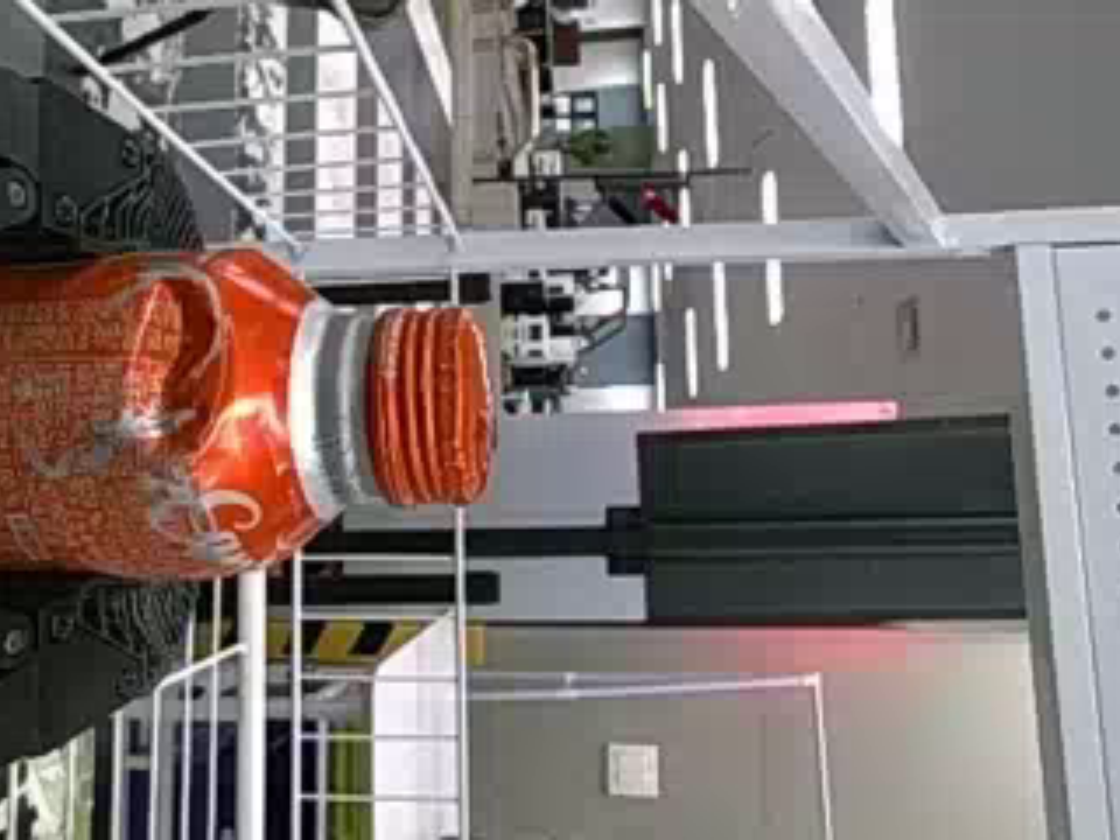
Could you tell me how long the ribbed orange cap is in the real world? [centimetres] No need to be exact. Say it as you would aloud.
Three centimetres.
